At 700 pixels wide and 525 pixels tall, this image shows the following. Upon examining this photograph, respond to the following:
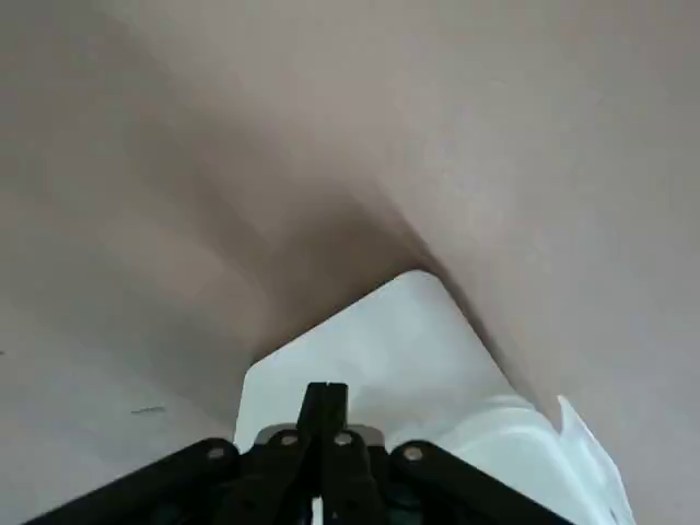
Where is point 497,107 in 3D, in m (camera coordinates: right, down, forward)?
(0.068, -0.076, 0.198)

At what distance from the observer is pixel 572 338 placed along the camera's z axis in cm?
28.6

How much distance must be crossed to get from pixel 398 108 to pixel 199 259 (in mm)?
124

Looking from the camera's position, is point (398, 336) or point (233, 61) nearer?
point (233, 61)

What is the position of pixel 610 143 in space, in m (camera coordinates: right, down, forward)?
(0.132, -0.064, 0.215)

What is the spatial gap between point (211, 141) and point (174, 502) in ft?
0.483

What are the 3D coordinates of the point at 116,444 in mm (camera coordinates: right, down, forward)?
(-158, 118, 282)

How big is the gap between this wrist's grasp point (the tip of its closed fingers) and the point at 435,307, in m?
0.079

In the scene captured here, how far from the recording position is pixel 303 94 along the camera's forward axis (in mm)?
184

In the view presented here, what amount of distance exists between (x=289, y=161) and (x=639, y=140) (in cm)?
17.9

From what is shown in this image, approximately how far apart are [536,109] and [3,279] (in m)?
0.274

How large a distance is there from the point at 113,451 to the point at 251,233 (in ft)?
0.633

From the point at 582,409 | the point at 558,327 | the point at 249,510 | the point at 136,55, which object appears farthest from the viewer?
the point at 582,409

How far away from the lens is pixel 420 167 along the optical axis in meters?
0.209

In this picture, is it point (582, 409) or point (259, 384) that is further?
point (582, 409)

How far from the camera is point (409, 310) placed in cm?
21.0

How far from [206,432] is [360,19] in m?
0.264

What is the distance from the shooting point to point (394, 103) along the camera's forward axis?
0.191 m

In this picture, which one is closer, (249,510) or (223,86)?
(249,510)

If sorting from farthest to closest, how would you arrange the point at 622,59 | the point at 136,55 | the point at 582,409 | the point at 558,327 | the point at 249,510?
the point at 582,409 → the point at 558,327 → the point at 622,59 → the point at 136,55 → the point at 249,510

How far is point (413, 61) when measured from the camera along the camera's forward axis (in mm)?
183

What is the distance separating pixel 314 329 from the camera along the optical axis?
0.242 m

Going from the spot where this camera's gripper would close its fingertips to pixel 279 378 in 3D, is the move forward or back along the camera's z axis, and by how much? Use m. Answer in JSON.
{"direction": "forward", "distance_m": 0.070}

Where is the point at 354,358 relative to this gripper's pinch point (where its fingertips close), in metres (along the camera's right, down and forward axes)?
(0.010, -0.007, 0.050)

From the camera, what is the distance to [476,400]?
0.510 feet

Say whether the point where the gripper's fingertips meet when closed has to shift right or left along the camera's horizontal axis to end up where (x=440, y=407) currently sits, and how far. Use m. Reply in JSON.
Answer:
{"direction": "right", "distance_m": 0.041}

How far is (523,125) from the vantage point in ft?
0.670
